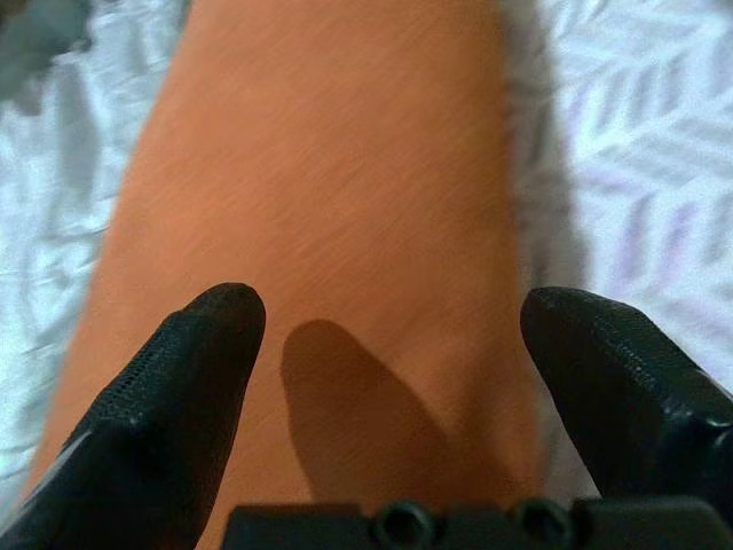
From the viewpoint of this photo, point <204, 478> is 2.8 inches away.
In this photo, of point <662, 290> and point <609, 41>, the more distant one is point <609, 41>.
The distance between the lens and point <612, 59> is 8.1 inches.
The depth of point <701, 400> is 2.4 inches.
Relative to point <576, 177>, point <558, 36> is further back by 1.2 inches.
